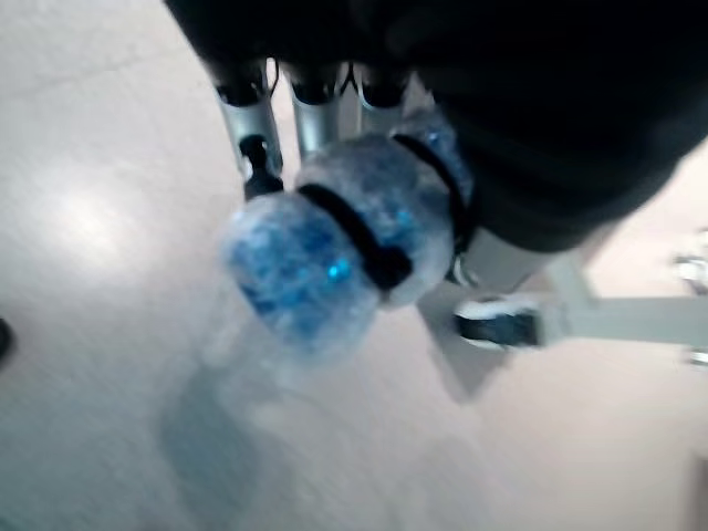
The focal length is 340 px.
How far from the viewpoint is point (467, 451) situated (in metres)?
0.543

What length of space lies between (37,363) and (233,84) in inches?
15.31

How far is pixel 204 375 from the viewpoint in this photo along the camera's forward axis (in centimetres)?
40.1

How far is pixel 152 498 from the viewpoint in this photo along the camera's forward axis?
14.28 inches

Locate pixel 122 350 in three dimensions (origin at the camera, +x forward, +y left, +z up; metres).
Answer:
(0.371, 0.255, -0.070)

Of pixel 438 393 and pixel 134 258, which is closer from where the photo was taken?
pixel 134 258

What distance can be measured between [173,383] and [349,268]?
0.375 meters

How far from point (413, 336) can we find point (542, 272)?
31.7 cm

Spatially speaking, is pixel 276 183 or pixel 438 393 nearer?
pixel 276 183

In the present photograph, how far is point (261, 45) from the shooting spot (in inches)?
3.28

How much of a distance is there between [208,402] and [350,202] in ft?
1.254

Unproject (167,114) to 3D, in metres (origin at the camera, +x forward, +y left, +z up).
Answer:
(0.424, 0.236, 0.207)

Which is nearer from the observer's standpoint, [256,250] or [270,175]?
[256,250]

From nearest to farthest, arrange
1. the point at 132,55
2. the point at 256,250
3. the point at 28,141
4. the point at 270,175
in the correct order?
the point at 256,250
the point at 270,175
the point at 28,141
the point at 132,55

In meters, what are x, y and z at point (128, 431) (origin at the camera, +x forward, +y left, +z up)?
(0.363, 0.243, -0.154)

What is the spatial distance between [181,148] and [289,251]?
0.419 metres

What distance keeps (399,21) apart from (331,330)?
75 mm

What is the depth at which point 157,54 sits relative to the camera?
0.430m

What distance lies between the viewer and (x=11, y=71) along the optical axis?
363mm

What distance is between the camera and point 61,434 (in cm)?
34.0

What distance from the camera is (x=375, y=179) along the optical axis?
98 millimetres

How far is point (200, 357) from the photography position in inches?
15.82

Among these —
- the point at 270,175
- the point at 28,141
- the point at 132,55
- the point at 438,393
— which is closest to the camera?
the point at 270,175
